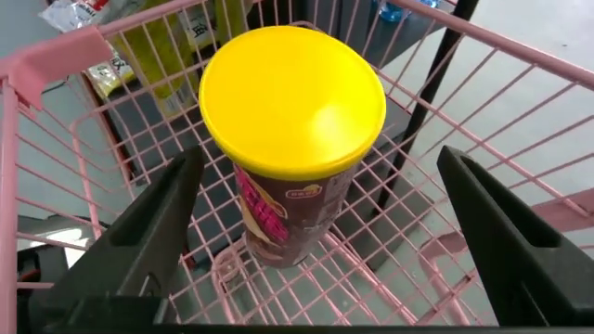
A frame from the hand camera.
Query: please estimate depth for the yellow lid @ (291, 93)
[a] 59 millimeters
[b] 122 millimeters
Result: b
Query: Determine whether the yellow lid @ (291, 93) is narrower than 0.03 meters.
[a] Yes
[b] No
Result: b
